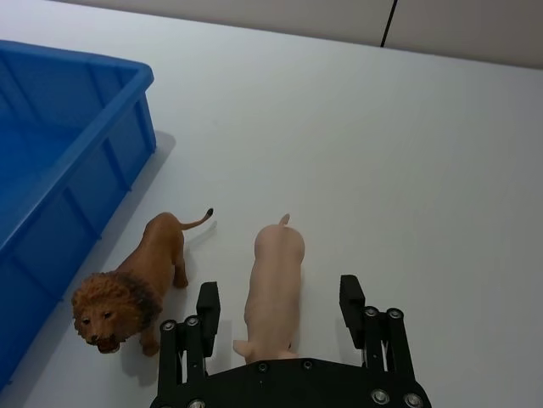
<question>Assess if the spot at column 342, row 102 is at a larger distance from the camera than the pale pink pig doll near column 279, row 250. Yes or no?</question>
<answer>Yes.</answer>
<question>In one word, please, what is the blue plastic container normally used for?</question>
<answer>Storage</answer>
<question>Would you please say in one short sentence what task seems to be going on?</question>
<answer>The gripper seems to be about to pick up the toy pig.</answer>
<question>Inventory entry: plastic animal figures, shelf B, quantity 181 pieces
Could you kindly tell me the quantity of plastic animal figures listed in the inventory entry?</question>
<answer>181 pieces</answer>
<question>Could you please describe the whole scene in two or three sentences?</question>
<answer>Two toy animals, a brown lion and a pale pink pig, are on a white surface beside a blue plastic container. A black two-fingered gripper reaches in from the bottom of the view, with the pig between its fingers.</answer>
